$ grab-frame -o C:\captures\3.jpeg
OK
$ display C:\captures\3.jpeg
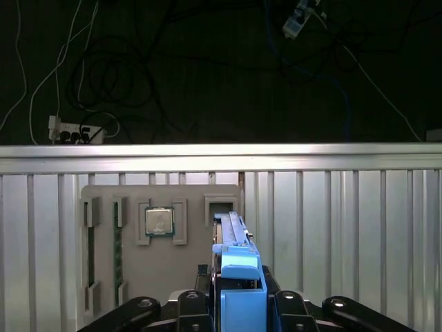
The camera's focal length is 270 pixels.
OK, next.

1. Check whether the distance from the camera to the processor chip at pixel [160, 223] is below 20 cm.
no
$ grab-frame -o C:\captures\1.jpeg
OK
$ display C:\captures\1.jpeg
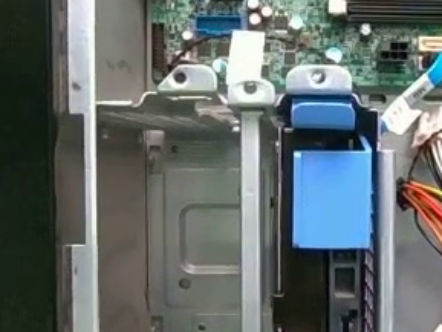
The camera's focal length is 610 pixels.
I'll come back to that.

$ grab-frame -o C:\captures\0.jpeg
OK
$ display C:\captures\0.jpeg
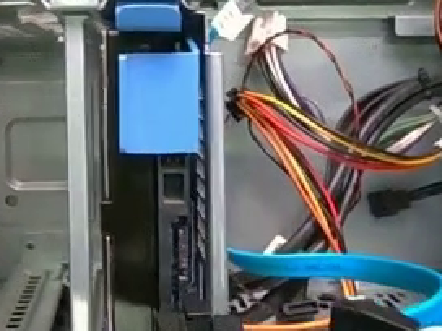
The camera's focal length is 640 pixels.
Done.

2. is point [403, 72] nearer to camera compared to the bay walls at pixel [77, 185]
no
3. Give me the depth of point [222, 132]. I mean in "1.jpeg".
Around 31 cm.
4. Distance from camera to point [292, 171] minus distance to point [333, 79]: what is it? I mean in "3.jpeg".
Depth difference is -84 cm.
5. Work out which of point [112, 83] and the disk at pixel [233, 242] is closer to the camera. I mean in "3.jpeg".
The disk at pixel [233, 242].
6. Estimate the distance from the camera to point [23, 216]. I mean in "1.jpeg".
Looks like 15 cm.
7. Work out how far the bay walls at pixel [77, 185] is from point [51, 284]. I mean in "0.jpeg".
The distance is about 14 cm.
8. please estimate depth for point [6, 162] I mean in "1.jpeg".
Approximately 15 cm.
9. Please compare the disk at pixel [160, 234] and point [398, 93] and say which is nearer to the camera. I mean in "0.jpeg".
The disk at pixel [160, 234], I think.
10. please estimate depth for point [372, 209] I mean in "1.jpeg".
Looks like 17 cm.
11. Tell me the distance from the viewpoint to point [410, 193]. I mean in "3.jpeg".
It's 38 cm away.
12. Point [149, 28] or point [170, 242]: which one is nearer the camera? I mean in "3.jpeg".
Point [170, 242] is in front.
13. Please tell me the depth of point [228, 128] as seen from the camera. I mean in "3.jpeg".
120 cm.
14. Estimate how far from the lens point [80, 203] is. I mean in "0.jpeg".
About 17 cm from the camera.
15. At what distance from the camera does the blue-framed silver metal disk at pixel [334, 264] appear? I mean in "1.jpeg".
Approximately 16 cm.
